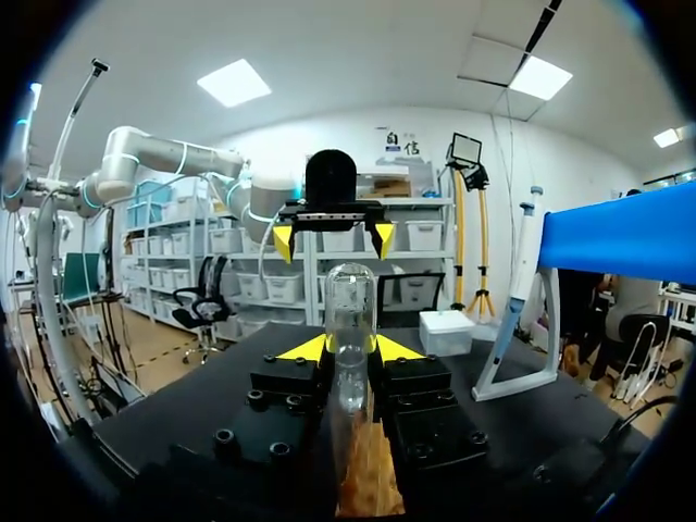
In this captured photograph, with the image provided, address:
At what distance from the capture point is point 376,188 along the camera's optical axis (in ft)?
6.743

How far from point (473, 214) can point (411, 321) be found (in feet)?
4.438

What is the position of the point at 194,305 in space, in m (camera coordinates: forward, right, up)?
(1.388, -1.182, -0.380)

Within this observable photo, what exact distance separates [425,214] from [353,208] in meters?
2.037

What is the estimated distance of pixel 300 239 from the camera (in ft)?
6.305

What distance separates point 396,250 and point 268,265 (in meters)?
1.361

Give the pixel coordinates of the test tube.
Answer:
(349, 299)

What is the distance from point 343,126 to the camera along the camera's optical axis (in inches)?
91.06

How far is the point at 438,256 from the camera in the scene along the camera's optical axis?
1.713 metres

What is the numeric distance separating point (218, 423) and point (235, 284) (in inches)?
81.99

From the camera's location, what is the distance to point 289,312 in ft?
7.142

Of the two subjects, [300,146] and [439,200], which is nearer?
[439,200]

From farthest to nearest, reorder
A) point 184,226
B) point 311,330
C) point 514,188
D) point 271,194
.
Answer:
1. point 184,226
2. point 514,188
3. point 311,330
4. point 271,194

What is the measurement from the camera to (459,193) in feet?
5.098

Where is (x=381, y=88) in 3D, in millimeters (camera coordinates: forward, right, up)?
(1899, 294, 1697)

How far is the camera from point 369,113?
7.434 ft

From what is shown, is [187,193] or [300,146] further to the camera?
[187,193]

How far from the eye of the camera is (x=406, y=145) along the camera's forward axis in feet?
7.294
